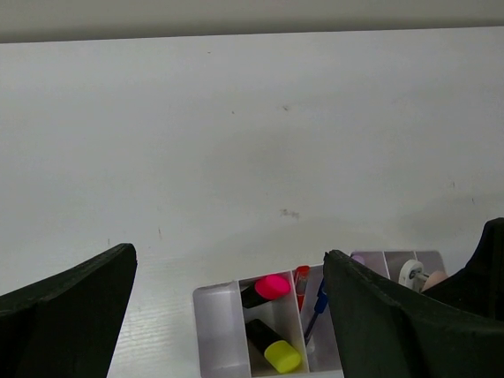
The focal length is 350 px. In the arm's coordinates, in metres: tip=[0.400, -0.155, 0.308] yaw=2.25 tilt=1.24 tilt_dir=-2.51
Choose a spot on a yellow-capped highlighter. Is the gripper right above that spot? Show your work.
Yellow-capped highlighter: at (280, 353)
Spot straight below the gripper: (205, 311)
Offset right in the picture ≈ 0.070 m
Offset up in the picture ≈ -0.045 m
Picture right, in the arm's axes = (cos(yaw), sin(yaw)) = (cos(2.25), sin(2.25)) = (-0.628, 0.778)
Picture up, in the arm's axes = (-sin(yaw), cos(yaw)) = (-0.778, -0.628)
Move = offset right × picture right + offset up × picture up = 0.070 × (-0.628, 0.778) + (-0.045) × (-0.778, -0.628) = (-0.009, 0.083) m
New position = tip + move = (0.400, -0.155) + (-0.009, 0.083) = (0.391, -0.072) m
Length of the move = √((-0.009)² + 0.083²) = 0.083 m
Lined up (within 0.02 m)? 0.083 ≥ 0.02, so no
